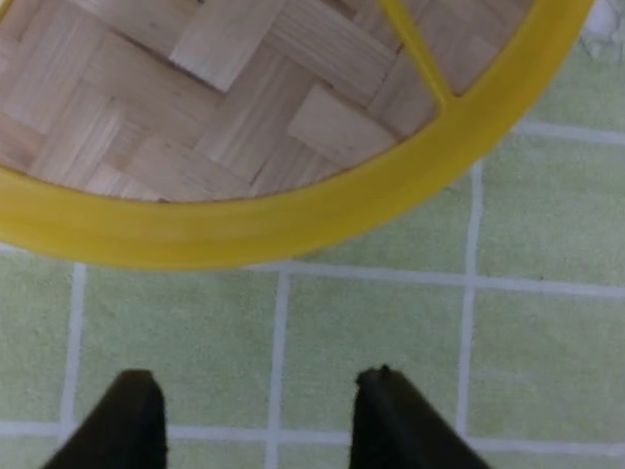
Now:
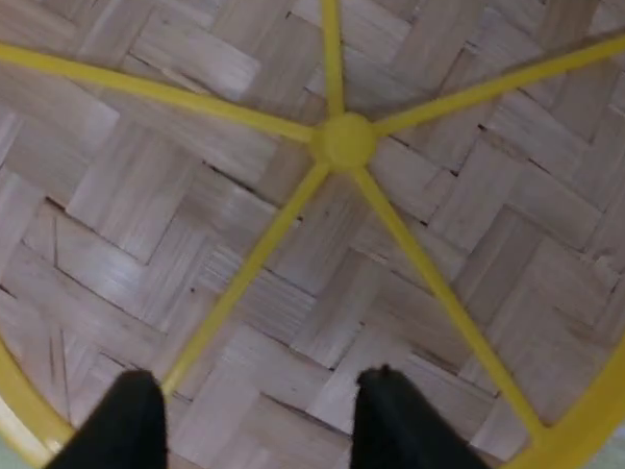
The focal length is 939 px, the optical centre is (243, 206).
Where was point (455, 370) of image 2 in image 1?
[351, 14]
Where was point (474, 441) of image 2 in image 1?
[372, 109]
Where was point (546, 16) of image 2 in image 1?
out of view
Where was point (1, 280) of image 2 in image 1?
out of view
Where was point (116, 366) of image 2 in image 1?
out of view
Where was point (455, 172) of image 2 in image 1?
out of view
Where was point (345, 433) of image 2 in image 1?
[218, 91]
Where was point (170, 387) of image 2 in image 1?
out of view
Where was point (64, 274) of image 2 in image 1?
out of view
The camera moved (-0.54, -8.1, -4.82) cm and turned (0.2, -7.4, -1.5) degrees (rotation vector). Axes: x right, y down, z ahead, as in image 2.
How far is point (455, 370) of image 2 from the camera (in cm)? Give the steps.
Match in image 1: (351, 14)
Lens distortion: small
Without the rotation = (351, 14) rotated by (-0.2, 7.4, 1.5) degrees = (481, 17)
Disparity in y = 17 - 370 = -353 px
Pixels from centre = 17 - 206 = -189 px
Depth = (focal length * move down - pixels from centre * move ahead) / disparity = (939 * (-8.1) - (-189) * (-4.82)) / (-353) = (-7605.9 - 910.98) / (-353) = -8516.88 / (-353) = 24.1 cm
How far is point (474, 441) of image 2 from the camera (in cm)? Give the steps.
Match in image 1: (372, 109)
Lens distortion: small
Without the rotation = (372, 109) rotated by (-0.2, 7.4, 1.5) degrees = (501, 115)
Disparity in y = 115 - 441 = -326 px
Pixels from centre = 115 - 206 = -91 px
Depth = (focal length * move down - pixels from centre * move ahead) / disparity = (939 * (-8.1) - (-91) * (-4.82)) / (-326) = (-7605.9 - 438.62) / (-326) = -8044.52 / (-326) = 24.7 cm
